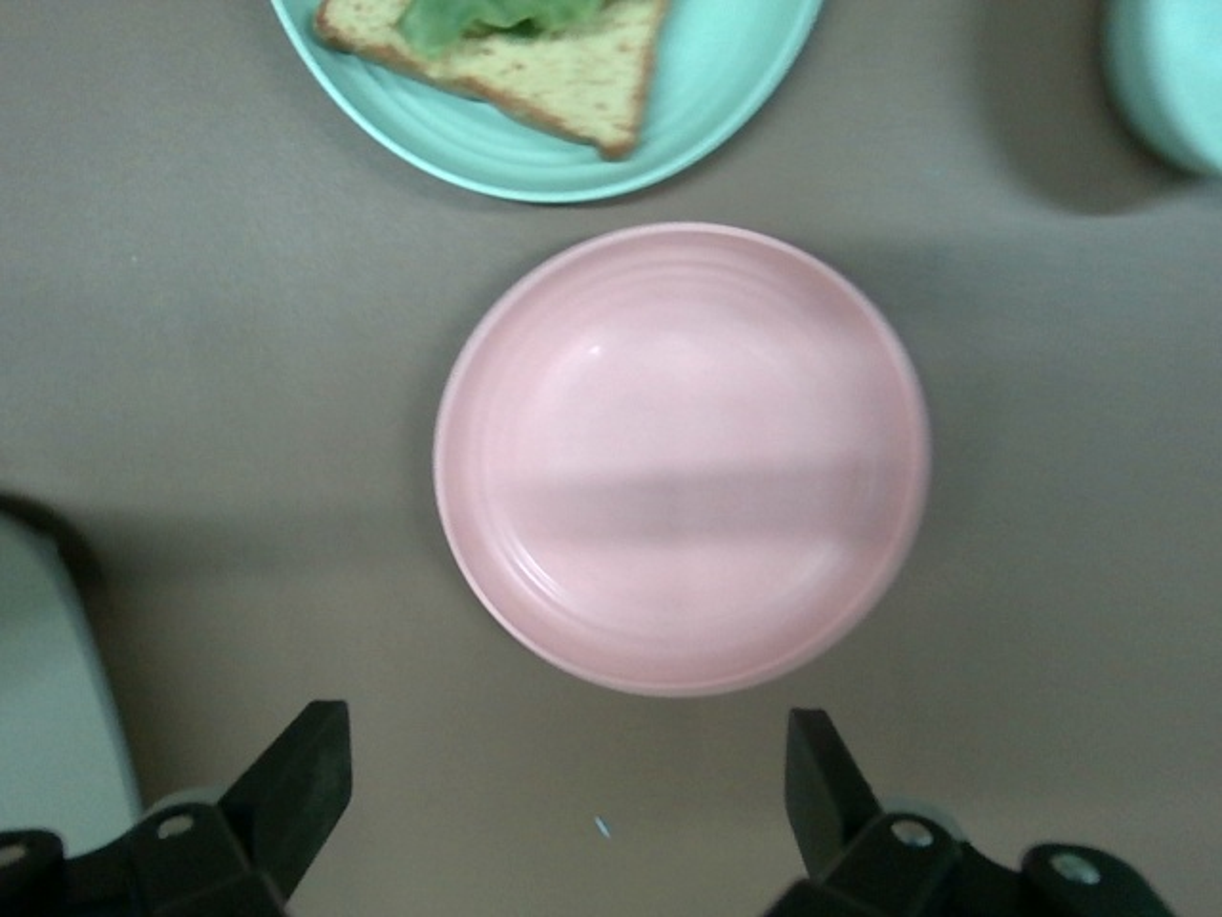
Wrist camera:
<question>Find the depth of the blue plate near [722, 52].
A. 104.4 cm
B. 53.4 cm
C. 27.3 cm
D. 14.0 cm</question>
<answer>C. 27.3 cm</answer>
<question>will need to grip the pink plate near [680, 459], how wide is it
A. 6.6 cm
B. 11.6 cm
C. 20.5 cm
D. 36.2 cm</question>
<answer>C. 20.5 cm</answer>
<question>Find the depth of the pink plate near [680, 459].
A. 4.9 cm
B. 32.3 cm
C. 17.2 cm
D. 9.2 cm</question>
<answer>B. 32.3 cm</answer>
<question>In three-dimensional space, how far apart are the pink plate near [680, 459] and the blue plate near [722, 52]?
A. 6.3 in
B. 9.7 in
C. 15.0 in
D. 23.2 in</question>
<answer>A. 6.3 in</answer>
